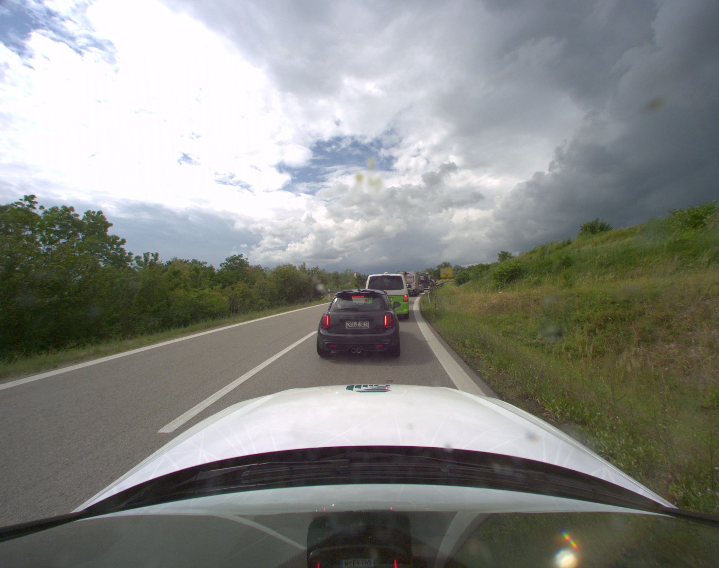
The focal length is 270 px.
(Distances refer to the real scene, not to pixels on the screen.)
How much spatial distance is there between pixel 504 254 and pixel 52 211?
79.8 m

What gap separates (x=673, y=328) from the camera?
5580 mm

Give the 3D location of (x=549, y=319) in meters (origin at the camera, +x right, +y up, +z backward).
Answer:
(5.46, -1.07, -7.95)

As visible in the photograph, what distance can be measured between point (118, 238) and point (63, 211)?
2795 millimetres

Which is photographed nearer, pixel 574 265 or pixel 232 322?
pixel 232 322

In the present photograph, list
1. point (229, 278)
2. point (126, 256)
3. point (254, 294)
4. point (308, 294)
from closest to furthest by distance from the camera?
point (126, 256) < point (254, 294) < point (308, 294) < point (229, 278)

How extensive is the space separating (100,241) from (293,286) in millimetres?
17144

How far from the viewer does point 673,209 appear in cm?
1754

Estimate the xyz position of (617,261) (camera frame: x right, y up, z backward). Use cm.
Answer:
(1405, 116, -1493)

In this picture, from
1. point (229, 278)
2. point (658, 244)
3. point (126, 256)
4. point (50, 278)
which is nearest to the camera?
point (50, 278)

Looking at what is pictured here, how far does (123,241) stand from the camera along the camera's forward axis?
1824cm

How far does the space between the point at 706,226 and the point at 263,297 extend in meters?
30.2

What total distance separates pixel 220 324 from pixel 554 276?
2000 cm

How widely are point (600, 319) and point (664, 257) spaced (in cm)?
1004

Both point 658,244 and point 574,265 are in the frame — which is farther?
point 574,265

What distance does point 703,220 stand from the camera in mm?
16080

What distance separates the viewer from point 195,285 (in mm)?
20205

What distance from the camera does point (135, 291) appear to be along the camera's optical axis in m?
15.6

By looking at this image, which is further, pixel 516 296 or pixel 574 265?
pixel 574 265

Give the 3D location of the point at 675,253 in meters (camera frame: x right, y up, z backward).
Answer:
(14.43, 1.31, -12.48)

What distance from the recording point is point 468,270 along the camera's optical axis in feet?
236

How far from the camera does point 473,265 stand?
68792 mm

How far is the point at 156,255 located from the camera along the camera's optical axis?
818 inches
